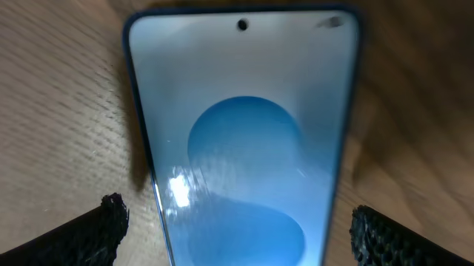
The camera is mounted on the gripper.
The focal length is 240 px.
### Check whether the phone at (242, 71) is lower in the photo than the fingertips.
No.

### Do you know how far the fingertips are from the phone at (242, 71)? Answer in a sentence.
The straight-line distance between the gripper tips and the phone at (242, 71) is 0.057 metres.

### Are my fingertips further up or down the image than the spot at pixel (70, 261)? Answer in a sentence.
The fingertips are further up in the image.

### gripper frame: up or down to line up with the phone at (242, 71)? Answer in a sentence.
In the gripper's own frame, the vertical direction toward the phone at (242, 71) is up.

